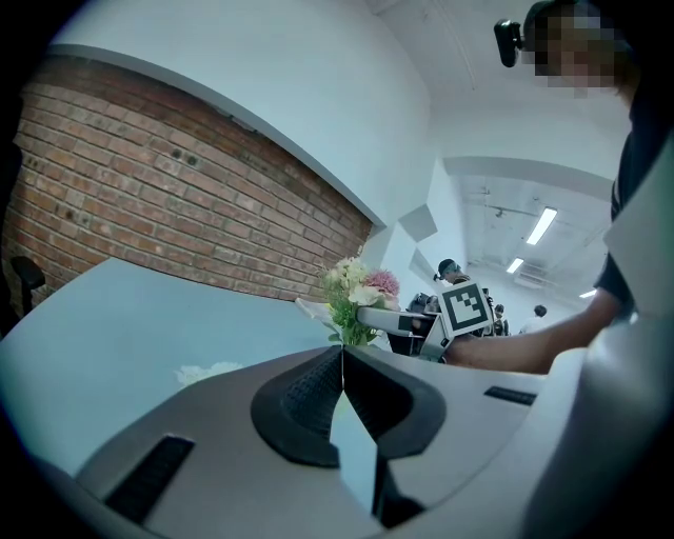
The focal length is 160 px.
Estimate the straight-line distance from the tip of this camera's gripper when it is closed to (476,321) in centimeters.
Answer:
16.9

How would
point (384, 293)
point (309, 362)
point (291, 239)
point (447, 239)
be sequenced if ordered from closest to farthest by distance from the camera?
point (309, 362) → point (384, 293) → point (291, 239) → point (447, 239)

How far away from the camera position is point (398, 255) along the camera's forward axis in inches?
44.29

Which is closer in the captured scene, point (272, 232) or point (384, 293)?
point (384, 293)

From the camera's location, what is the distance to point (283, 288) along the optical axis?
81.4 centimetres

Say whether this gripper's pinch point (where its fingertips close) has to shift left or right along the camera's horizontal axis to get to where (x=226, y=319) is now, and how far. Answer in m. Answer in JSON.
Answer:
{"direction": "left", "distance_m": 0.360}

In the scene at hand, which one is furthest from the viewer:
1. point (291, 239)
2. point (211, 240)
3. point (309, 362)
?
point (291, 239)

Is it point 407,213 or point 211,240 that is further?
point 407,213

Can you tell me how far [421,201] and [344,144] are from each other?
1.933 ft

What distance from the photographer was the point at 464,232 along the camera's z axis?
3078mm

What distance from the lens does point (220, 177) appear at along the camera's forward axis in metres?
0.491

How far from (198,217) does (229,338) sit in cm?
47.5

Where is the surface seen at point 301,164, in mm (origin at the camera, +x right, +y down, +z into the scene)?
(-185, -506, 692)

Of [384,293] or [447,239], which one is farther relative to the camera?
[447,239]

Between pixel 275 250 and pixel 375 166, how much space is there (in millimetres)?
729

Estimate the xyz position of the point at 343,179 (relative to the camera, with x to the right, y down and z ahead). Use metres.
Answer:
(0.021, -0.430, 0.717)

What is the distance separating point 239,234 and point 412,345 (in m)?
0.713

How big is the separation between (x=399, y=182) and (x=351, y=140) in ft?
1.644

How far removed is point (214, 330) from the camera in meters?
0.348

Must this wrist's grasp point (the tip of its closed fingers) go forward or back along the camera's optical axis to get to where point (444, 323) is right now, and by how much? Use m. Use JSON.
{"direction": "forward", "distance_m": 0.061}

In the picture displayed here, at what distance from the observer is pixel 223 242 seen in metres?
0.571

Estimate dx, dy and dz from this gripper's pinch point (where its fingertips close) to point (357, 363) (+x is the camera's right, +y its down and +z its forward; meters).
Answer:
(0.003, 0.006, -0.020)

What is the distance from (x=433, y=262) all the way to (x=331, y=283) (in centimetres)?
199.2

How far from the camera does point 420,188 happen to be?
935 mm

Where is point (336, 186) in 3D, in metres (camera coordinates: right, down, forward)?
(-0.016, -0.421, 0.776)

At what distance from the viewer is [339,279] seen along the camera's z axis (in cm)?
27.1

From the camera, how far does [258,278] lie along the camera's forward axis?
2.333 ft
